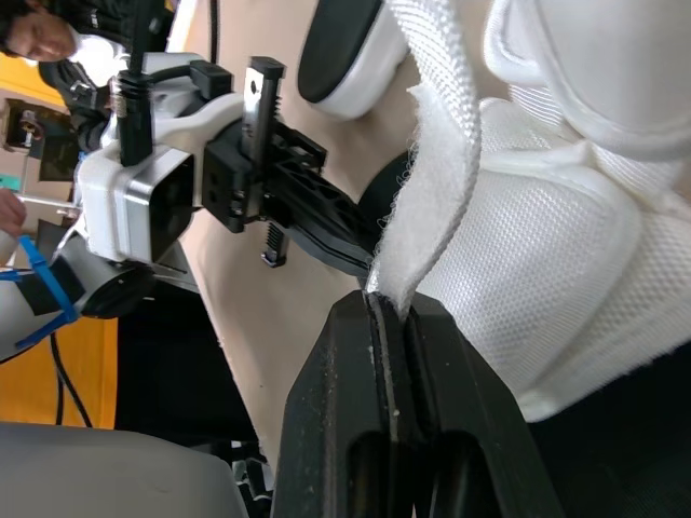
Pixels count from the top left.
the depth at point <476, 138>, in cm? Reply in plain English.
Point <476, 138> appears at a camera distance of 6.5 cm.
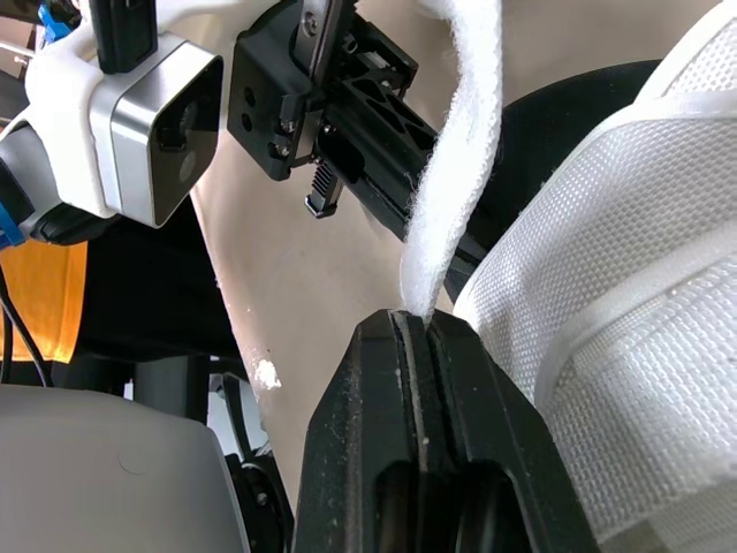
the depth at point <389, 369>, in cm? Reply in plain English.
Point <389, 369> appears at a camera distance of 6.7 cm.
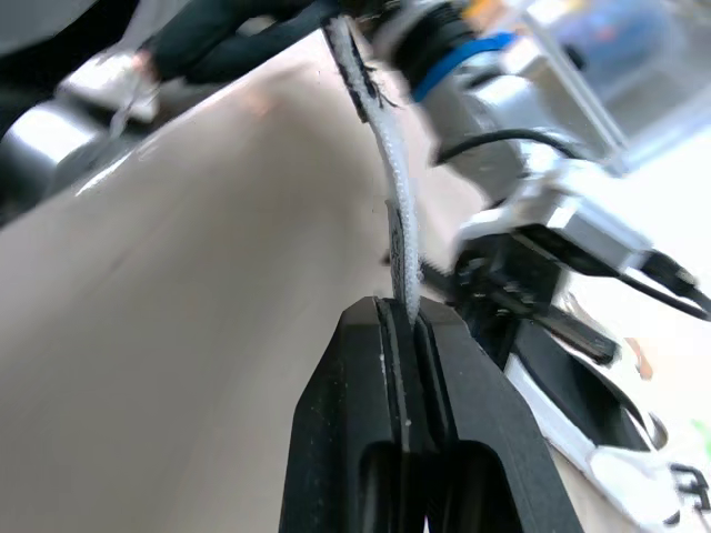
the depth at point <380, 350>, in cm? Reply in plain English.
Point <380, 350> appears at a camera distance of 7.0 cm.
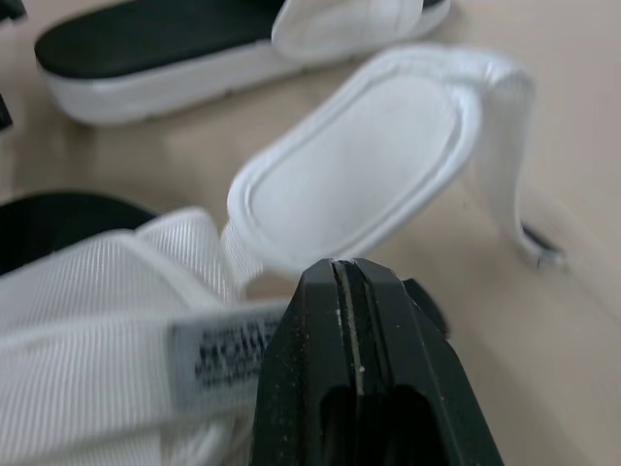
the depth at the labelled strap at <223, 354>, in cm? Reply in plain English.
The labelled strap at <223, 354> appears at a camera distance of 7.9 cm.
